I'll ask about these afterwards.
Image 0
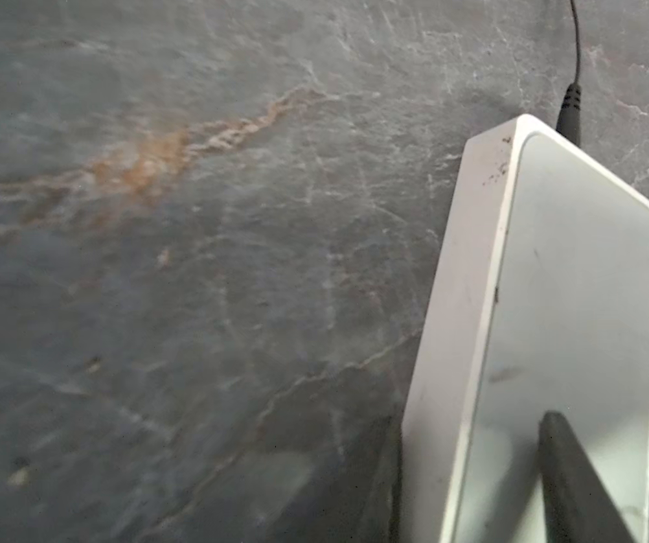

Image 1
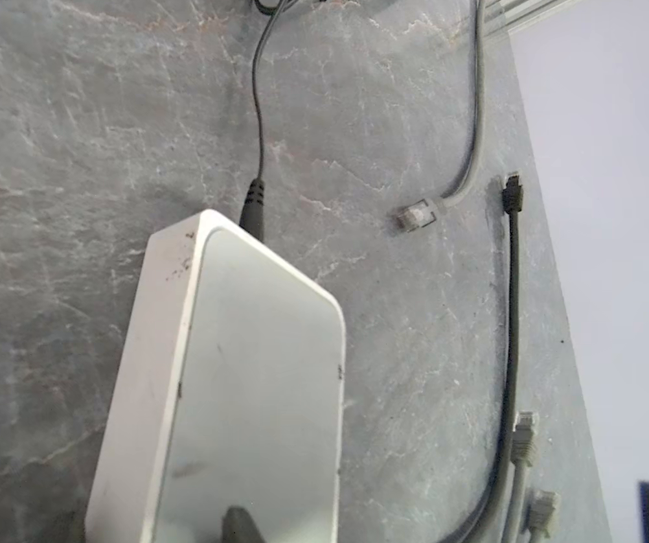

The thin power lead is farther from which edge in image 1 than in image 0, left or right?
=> right
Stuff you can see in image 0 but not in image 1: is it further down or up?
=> down
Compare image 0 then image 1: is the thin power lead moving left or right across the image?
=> left
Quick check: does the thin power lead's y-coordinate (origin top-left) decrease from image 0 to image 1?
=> no
